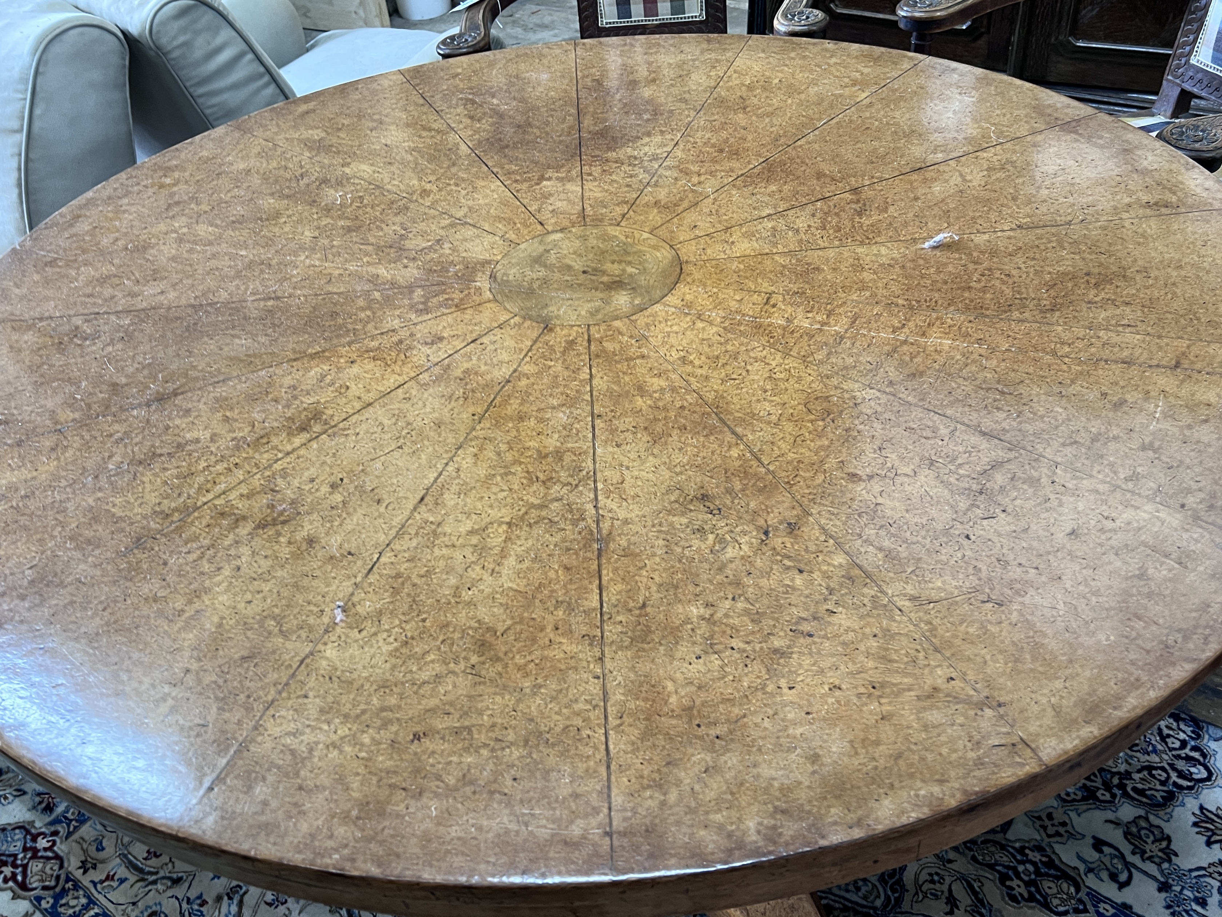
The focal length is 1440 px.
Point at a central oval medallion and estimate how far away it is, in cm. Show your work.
Location: (586, 275)
Endpoints: (490, 285), (681, 263)
Size in pixels = sqrt((681 - 490)**2 + (285 - 263)**2) = 192 px
Physical size ~ 20.0 cm
Distance from the camera = focal length * physical size / size in pixels = 1440 * 20.0 / 192 = 150.0 cm
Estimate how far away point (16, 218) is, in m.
1.867
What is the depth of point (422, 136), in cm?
175.4
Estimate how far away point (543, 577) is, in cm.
117.3
